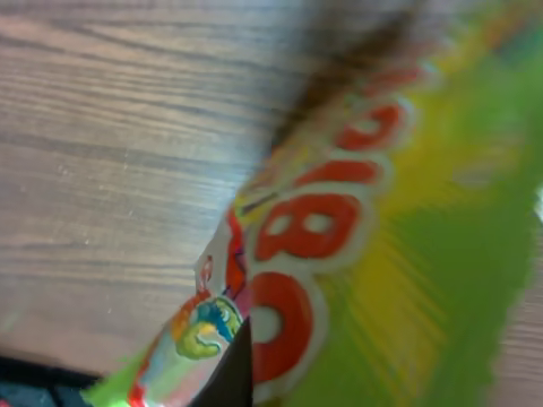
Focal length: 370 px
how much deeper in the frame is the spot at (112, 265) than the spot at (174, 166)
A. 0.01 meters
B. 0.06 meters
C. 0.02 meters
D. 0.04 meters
B
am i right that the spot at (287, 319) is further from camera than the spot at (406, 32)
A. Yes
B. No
B
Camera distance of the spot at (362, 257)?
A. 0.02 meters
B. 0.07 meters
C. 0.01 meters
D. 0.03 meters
B
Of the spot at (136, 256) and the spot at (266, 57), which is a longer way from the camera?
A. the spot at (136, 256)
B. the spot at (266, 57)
A
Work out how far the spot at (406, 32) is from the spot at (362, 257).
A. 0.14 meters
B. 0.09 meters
A
